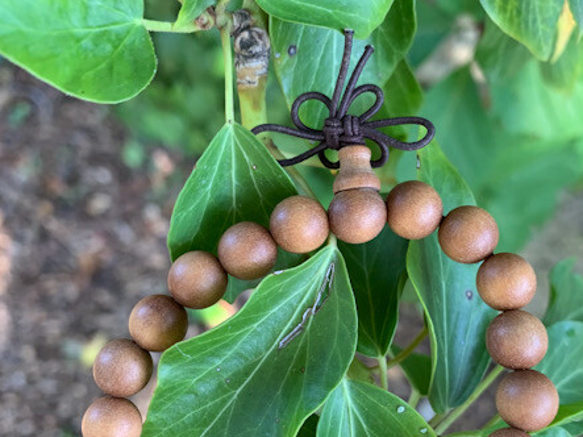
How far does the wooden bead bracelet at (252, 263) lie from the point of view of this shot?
19.4 cm
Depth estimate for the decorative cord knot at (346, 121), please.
19.7 cm
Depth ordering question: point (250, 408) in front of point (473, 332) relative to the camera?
yes
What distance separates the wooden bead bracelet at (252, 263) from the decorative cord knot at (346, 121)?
3.0 cm
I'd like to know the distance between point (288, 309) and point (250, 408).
1.8 cm
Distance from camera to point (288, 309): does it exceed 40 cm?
no
